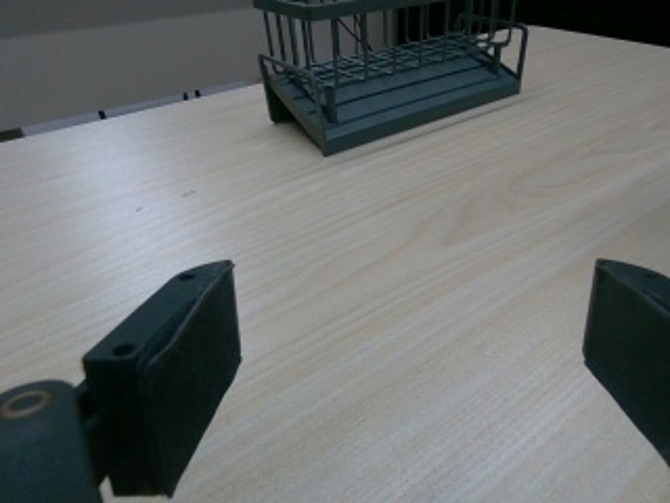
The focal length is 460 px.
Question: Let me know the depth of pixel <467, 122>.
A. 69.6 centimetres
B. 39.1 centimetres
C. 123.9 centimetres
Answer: B.

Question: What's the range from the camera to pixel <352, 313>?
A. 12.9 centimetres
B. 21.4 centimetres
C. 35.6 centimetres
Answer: B.

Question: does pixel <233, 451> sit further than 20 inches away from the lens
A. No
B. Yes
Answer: A.

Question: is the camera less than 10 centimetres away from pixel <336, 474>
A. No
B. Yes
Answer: A.

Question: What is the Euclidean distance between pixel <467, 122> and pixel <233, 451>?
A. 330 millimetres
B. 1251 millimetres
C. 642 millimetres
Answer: A.

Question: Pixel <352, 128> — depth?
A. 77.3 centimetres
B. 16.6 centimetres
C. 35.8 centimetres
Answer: C.

